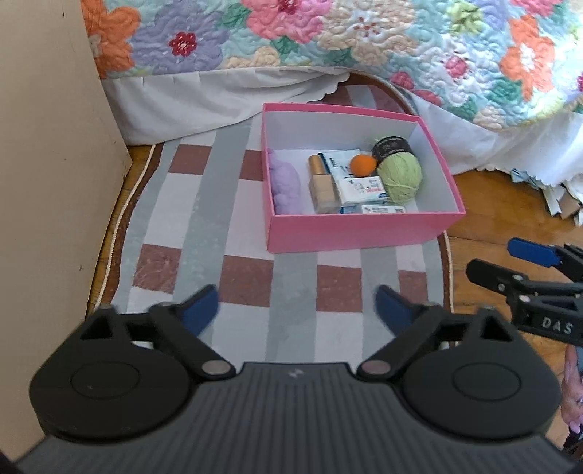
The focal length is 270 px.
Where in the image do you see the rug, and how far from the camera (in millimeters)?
(204, 219), 398 millimeters

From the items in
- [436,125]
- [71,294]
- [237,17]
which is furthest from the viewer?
[436,125]

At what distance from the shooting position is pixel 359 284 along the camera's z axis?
0.385 m

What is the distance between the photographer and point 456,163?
1.611 feet

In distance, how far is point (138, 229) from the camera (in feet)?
1.220

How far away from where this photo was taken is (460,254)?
0.446m

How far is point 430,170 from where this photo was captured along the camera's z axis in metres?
0.418

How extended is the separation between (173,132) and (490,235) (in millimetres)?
684

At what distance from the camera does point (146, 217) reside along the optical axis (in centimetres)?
38.3

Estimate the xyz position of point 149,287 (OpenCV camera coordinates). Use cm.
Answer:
(-20.3, 8.7, 33.4)

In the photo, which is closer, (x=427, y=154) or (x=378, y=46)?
(x=378, y=46)

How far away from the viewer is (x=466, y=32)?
0.876ft

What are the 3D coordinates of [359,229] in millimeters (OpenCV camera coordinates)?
(85, 6, 344)

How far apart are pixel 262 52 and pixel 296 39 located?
0.065m

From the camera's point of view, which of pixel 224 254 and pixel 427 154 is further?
pixel 427 154

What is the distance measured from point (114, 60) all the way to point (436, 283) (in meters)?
0.642

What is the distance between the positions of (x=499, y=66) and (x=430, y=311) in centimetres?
43.9

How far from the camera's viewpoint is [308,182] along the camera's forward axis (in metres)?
0.454
